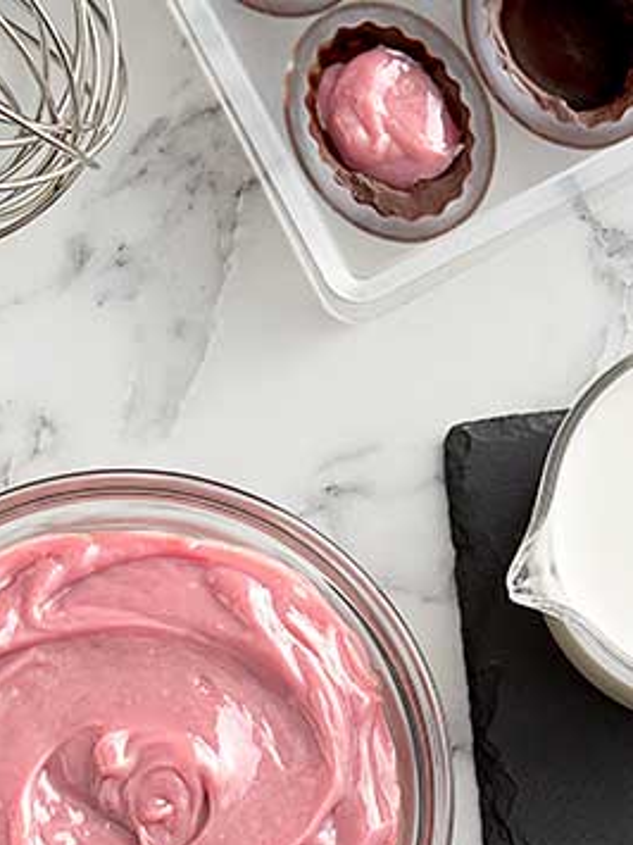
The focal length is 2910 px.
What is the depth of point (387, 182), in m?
0.559
